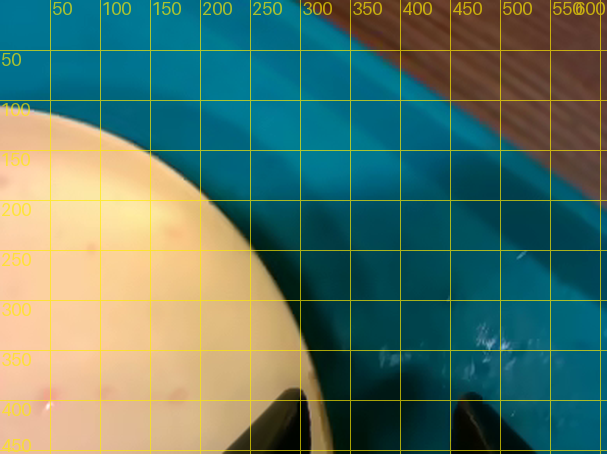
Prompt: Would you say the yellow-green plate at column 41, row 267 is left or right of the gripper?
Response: Left.

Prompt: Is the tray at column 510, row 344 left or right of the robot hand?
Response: Right.

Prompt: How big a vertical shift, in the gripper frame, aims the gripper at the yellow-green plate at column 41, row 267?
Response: 5 millimetres up.

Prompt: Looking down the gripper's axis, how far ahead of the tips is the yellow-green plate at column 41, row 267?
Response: 49 millimetres.

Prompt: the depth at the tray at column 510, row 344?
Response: 128 millimetres.

